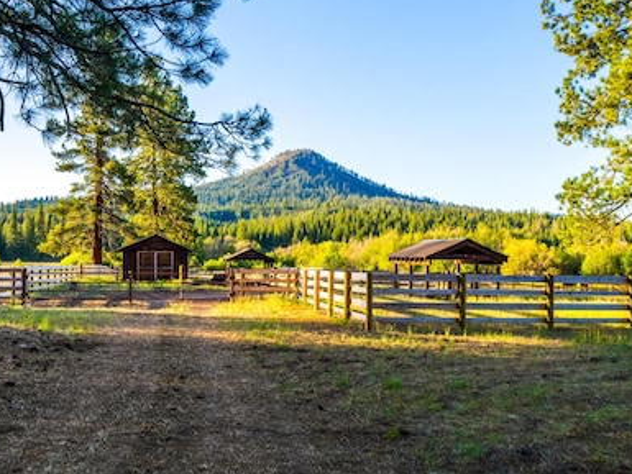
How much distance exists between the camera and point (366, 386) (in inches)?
267

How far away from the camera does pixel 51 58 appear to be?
683 centimetres

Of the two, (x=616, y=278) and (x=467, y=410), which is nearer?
(x=467, y=410)

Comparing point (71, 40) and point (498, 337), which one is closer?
point (71, 40)

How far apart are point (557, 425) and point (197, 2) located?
5.89 meters

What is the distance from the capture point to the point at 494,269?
5562cm

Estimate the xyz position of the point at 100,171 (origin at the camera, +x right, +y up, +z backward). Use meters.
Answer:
(-13.92, 4.24, -36.69)

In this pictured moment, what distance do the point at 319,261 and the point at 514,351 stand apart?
2113 inches

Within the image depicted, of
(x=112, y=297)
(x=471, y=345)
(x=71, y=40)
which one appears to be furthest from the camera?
(x=112, y=297)

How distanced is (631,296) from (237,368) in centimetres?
991

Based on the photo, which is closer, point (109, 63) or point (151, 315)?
point (109, 63)

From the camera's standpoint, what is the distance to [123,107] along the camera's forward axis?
7.57m

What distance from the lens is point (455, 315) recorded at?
13.0m

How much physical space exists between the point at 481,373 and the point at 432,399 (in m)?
1.68

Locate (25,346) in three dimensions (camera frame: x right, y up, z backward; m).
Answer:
(-4.28, -1.62, -8.22)

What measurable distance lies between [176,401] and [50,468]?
2.13 m

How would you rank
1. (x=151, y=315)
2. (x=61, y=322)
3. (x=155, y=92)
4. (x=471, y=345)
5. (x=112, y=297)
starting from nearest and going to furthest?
1. (x=155, y=92)
2. (x=471, y=345)
3. (x=61, y=322)
4. (x=151, y=315)
5. (x=112, y=297)

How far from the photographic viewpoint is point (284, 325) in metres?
13.1

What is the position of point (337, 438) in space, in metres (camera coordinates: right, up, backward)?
(0.17, -1.68, -4.83)

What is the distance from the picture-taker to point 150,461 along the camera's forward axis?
4118mm

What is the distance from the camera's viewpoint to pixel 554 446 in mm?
4409

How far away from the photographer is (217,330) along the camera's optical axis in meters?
12.3

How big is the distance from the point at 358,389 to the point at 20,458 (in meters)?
3.67
